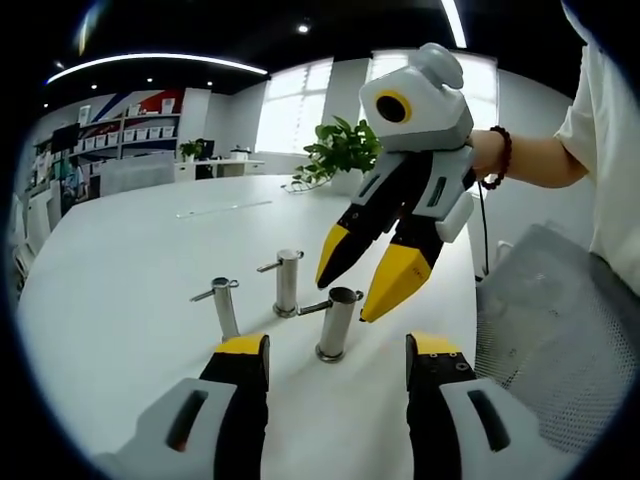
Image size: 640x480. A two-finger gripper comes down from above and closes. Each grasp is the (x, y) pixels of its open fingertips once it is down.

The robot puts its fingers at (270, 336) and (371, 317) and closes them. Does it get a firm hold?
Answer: Yes

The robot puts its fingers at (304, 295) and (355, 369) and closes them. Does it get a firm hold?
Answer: No

